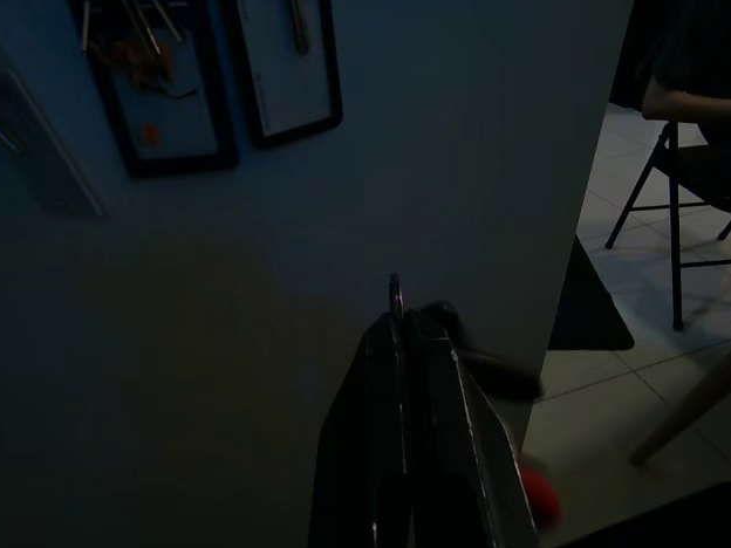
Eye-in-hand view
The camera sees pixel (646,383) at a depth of 1.100 metres.
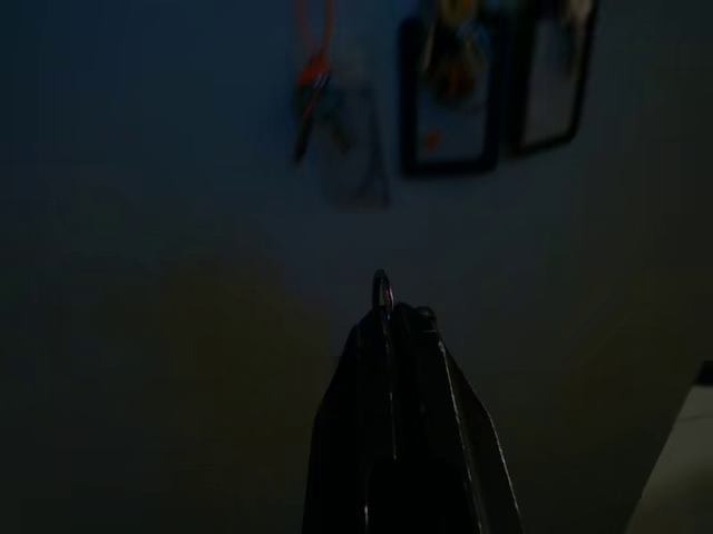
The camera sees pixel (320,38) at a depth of 0.256 metres.
